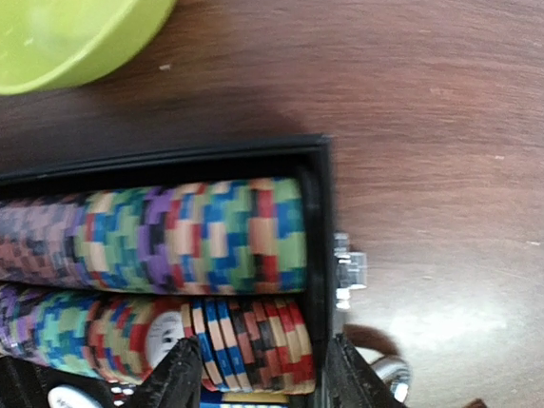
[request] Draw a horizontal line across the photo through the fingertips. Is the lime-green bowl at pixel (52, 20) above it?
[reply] Yes.
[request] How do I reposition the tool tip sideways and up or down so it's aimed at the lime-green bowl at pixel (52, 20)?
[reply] The gripper is lined up with the lime-green bowl once it moves 11.1cm left and 11.3cm up.
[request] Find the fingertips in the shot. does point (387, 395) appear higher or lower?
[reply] Point (387, 395) is lower in the shot.
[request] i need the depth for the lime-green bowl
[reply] The estimated depth of the lime-green bowl from the camera is 12.7cm.
